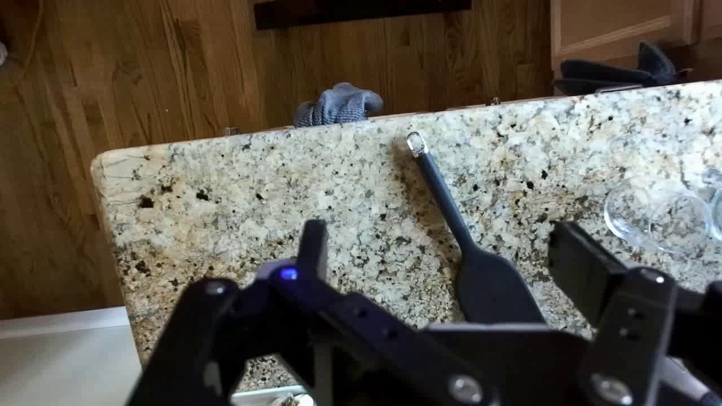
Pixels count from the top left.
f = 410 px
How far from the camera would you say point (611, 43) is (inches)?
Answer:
About 40.7 in.
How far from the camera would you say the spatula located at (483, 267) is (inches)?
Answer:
About 22.0 in.
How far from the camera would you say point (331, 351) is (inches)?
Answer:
About 3.7 in.
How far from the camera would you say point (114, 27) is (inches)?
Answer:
About 57.6 in.
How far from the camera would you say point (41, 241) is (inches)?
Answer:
About 64.4 in.
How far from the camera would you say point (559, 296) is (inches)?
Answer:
About 22.8 in.
